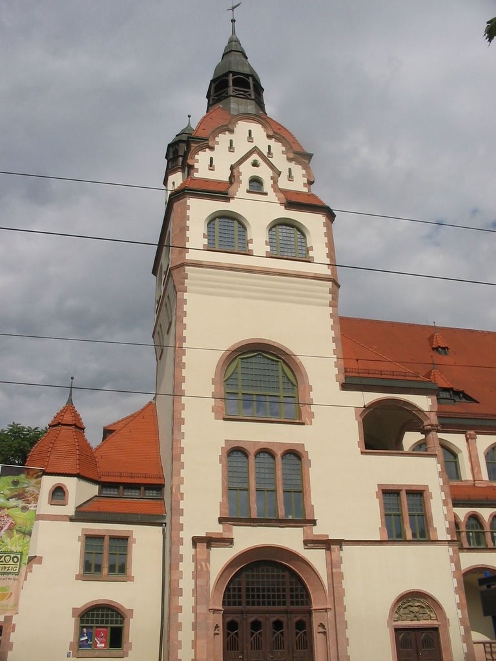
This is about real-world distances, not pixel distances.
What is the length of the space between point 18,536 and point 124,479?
426 centimetres

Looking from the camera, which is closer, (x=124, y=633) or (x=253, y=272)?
(x=124, y=633)

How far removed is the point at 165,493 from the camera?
893 inches

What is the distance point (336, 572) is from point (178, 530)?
16.7 feet

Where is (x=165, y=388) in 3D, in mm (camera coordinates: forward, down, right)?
(25984, 2199, -3158)

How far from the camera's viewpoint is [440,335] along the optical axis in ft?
116

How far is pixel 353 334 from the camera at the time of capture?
3378cm

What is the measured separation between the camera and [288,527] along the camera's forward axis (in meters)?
21.6

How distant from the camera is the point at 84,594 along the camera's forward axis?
806 inches

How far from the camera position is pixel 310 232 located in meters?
27.3

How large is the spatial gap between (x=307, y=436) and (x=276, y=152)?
42.5 feet

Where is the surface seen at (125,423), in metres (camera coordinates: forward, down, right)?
(27.02, 3.69, -4.84)

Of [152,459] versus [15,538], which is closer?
[15,538]

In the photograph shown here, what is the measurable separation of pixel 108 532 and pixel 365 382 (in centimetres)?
1018

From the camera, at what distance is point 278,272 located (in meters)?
25.9

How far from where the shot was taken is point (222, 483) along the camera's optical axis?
21.8 metres

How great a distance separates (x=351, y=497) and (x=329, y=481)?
89 centimetres

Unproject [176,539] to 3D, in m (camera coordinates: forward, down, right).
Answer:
(20.52, 6.28, -2.14)

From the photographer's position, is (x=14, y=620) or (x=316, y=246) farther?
(x=316, y=246)

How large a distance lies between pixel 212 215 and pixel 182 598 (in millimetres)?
13991

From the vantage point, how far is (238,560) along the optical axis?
821 inches
